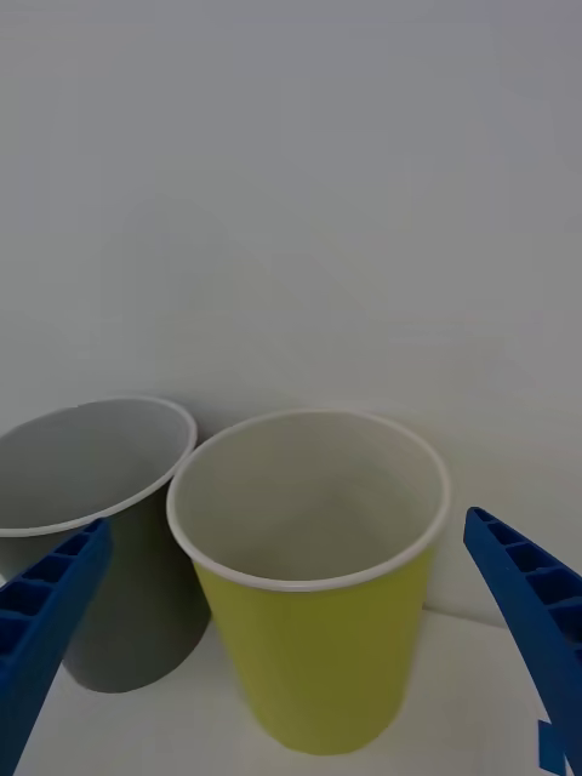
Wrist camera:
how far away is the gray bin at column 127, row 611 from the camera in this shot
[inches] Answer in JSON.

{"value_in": 15.7}

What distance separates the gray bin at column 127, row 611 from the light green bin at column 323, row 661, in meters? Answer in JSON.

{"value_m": 0.179}

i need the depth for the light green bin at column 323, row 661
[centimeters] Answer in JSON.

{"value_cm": 31.4}

